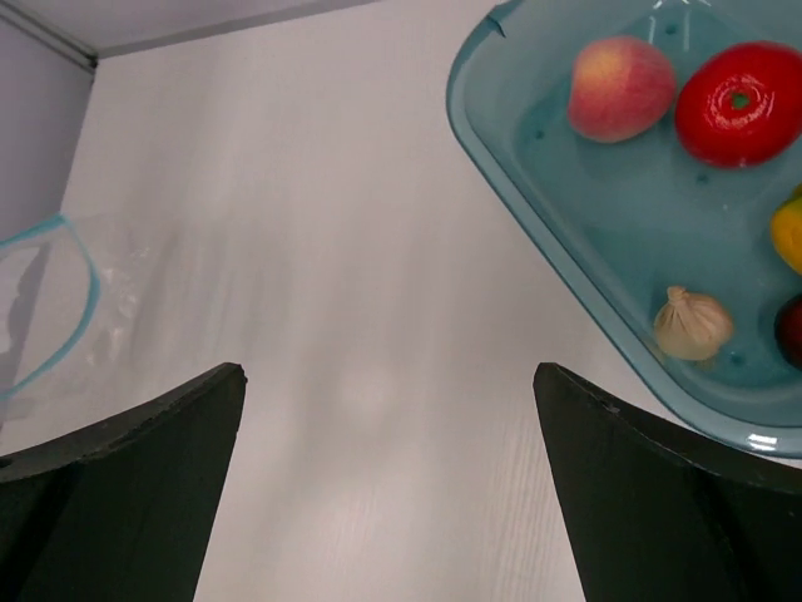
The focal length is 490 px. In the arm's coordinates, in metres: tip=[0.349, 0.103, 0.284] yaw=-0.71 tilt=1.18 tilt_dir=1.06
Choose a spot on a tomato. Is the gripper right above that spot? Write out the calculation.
Tomato: at (739, 107)
Spot straight below the gripper: (538, 411)
Offset right in the picture ~ 0.147 m
Offset up in the picture ~ 0.178 m
Picture right, in the arm's axes = (cos(yaw), sin(yaw)) = (cos(-0.71), sin(-0.71)) = (0.758, -0.652)
Picture up, in the arm's axes = (-sin(yaw), cos(yaw)) = (0.652, 0.758)
Move = offset right * picture right + offset up * picture up = 0.147 * (0.758, -0.652) + 0.178 * (0.652, 0.758) = (0.227, 0.039) m
Target = tip + move = (0.349, 0.103) + (0.227, 0.039) = (0.576, 0.142) m
Length of the move = sqrt(0.227**2 + 0.039**2) = 0.230 m
Lined up (within 0.02 m)? 0.230 >= 0.02, so no
